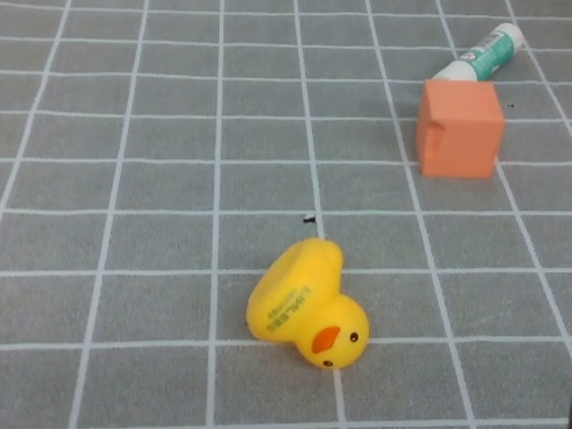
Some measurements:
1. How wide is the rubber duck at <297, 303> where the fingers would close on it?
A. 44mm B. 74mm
A
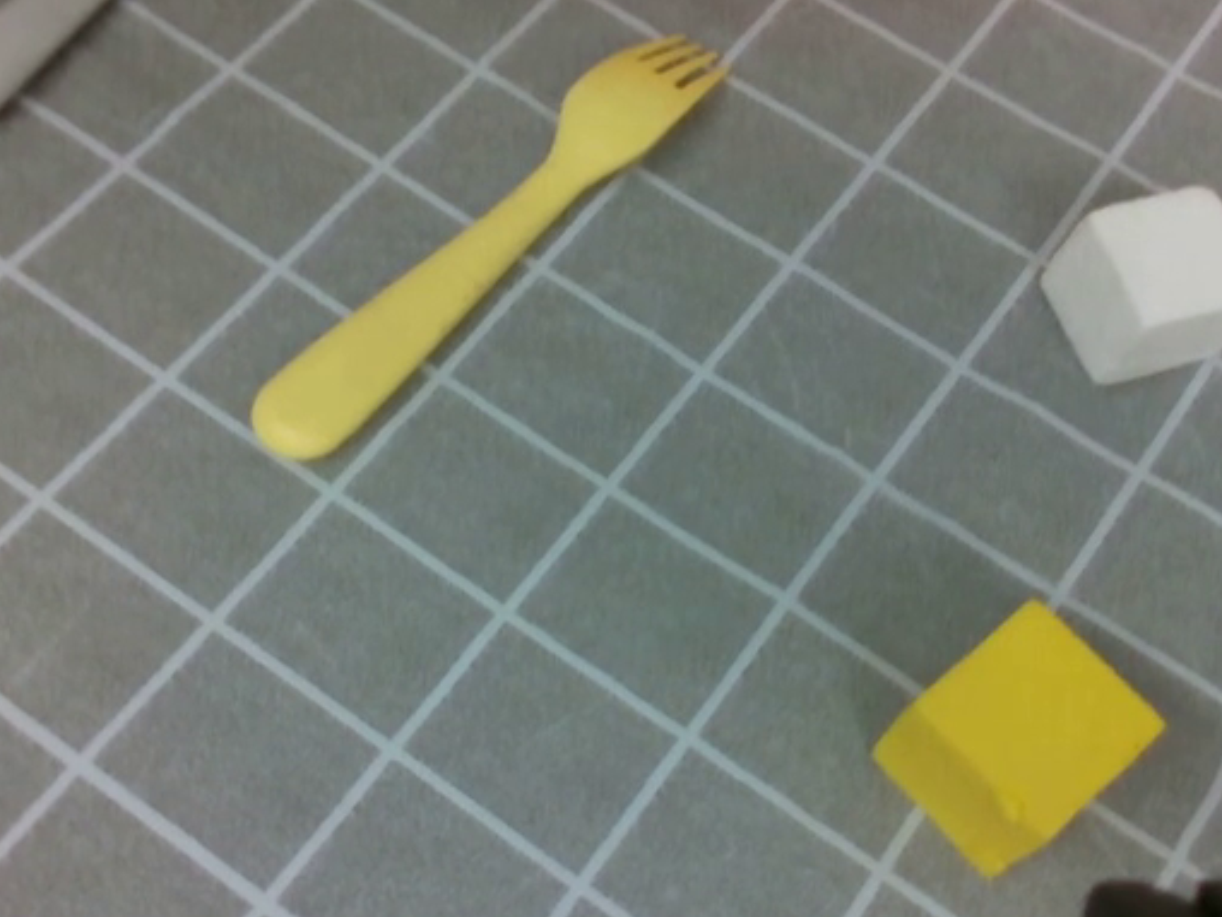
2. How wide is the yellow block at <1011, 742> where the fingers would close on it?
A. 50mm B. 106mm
A
